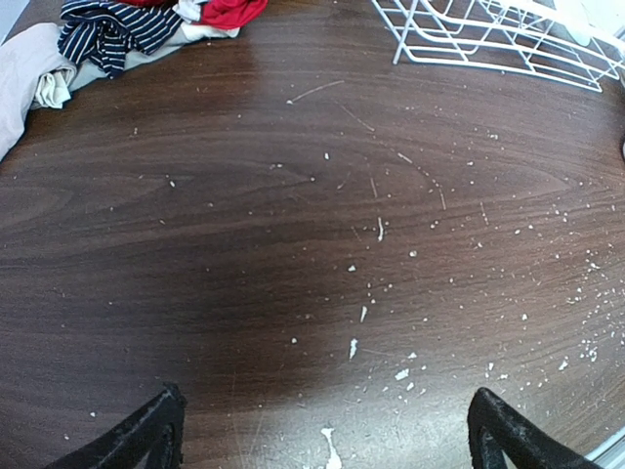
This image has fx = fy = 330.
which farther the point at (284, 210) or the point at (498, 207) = point at (498, 207)
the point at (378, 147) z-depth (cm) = 24
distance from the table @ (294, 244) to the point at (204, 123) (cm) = 11
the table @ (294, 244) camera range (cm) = 21
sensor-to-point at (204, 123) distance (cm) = 22
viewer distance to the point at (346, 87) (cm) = 25
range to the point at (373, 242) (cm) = 22
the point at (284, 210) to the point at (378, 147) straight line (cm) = 9
